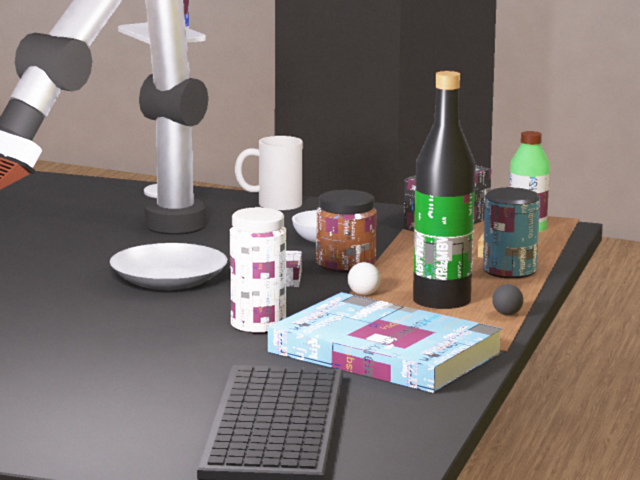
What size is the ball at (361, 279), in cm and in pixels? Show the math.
Actual span ≈ 4.2 cm
Opposite edges: (348, 279), (380, 279)
Span in pixels = 380 - 348 = 32 px
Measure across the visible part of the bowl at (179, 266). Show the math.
Actual span ≈ 14.8 cm
Opposite edges: (112, 266), (223, 266)
Span in pixels = 223 - 112 = 111 px
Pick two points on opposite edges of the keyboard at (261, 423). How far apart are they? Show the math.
Actual span ≈ 13.0 cm
Opposite edges: (213, 422), (333, 426)
Span in pixels = sqrt((333 - 213)^2 + (426 - 422)^2) = 120 px
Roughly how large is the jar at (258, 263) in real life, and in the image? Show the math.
Actual span ≈ 15.5 cm
Opposite edges: (258, 208), (258, 333)
Span in pixels = 333 - 208 = 125 px
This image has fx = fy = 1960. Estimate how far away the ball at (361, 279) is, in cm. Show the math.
Distance = focal length * actual span / span in pixels = 1960 * 4.2 / 32 = 257.2 cm
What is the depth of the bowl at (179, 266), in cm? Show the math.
Distance = focal length * actual span / span in pixels = 1960 * 14.8 / 111 = 261.3 cm
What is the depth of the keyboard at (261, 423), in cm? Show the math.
Distance = focal length * actual span / span in pixels = 1960 * 13.0 / 120 = 212.3 cm
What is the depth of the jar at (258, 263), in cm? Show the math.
Distance = focal length * actual span / span in pixels = 1960 * 15.5 / 125 = 243.0 cm
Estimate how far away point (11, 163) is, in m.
2.496
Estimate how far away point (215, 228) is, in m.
2.874
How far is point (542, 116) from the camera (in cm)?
544.4
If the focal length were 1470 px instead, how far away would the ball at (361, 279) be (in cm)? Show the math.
Distance = focal length * actual span / span in pixels = 1470 * 4.2 / 32 = 192.9 cm
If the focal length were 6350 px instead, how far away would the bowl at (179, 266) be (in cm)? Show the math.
Distance = focal length * actual span / span in pixels = 6350 * 14.8 / 111 = 846.7 cm
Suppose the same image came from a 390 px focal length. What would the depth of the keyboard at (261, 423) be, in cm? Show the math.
Distance = focal length * actual span / span in pixels = 390 * 13.0 / 120 = 42.2 cm
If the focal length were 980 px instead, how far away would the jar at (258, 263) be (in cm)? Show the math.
Distance = focal length * actual span / span in pixels = 980 * 15.5 / 125 = 121.5 cm
